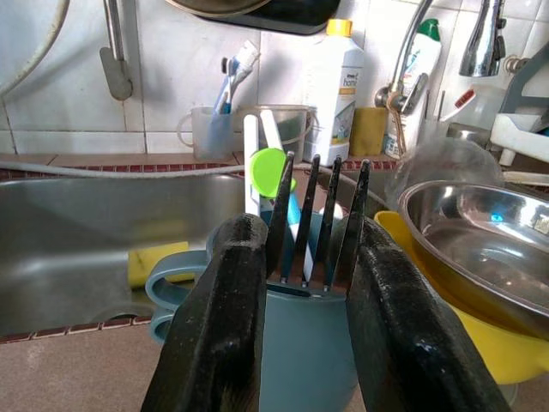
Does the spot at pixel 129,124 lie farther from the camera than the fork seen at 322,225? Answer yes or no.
yes
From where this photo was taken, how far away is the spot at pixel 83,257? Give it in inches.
20.4
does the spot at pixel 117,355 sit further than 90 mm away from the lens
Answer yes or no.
yes
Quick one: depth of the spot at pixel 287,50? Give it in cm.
58.1
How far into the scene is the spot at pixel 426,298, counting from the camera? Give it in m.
0.064
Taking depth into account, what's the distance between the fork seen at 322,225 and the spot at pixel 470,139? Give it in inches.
27.6
